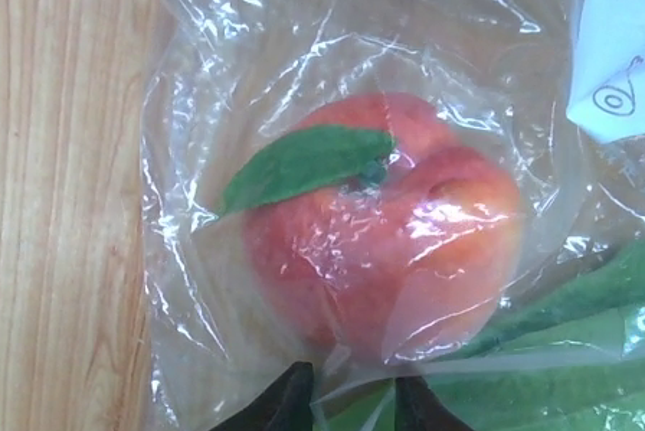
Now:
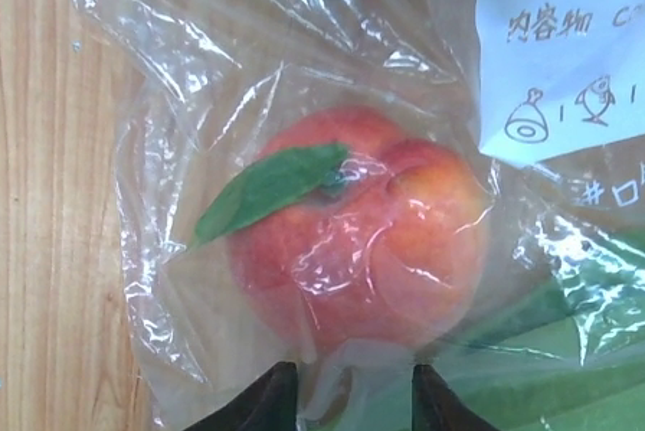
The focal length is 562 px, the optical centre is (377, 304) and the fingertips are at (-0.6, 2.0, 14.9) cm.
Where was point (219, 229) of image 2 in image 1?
[247, 201]
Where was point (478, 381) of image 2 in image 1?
[499, 374]
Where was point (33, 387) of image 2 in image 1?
[22, 346]
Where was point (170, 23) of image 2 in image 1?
out of view
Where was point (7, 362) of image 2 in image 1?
out of view
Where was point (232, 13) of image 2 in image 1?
out of view
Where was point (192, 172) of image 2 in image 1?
[221, 135]
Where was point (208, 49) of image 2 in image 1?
[252, 2]
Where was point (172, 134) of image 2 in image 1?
[202, 95]
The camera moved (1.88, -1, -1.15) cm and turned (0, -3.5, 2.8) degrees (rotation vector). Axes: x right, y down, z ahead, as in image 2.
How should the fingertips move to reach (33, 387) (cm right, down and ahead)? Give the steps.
Same point in image 1: (22, 346)
Lens distortion: small
Corrected for the turn = (22, 346) rotated by (0, 3.5, -2.8) degrees = (71, 360)
Disparity in x = 71 - 33 = 38 px
Pixels from centre = 71 - 377 = -306 px
Depth = (focal length * move right - pixels from centre * move ahead) / disparity = (562 * 1.88 - (-306) * (-1.15)) / 38 = (1056.56 - 351.9) / 38 = 704.66 / 38 = 18.5 cm
Right of the camera = (x - centre x) * depth / focal length = (33 - 377) * 18.5 / 562 = -11.3 cm
Down from the camera = (y - centre y) * depth / focal length = (387 - 304) * 18.5 / 562 = 2.7 cm
From the fingertips = (right, down, depth) - fingertips = (-11.3, 2.7, 18.5) - (-0.6, 2.0, 14.9) = (-10.7, 0.7, 3.6) cm
Between the fingers? no
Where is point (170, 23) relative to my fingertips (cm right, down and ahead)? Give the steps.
Same point in image 1: out of view, so can't triangulate
Depth: about 16.9 cm
Right of the camera = (x - centre x) * depth / focal length = (170 - 377) * 16.9 / 562 = -6.2 cm
Down from the camera = (y - centre y) * depth / focal length = (23 - 304) * 16.9 / 562 = -8.4 cm
From the fingertips = (right, down, depth) - fingertips = (-6.2, -8.4, 16.9) - (-0.6, 2.0, 14.9) = (-5.6, -10.4, 2.0) cm
Between the fingers? no
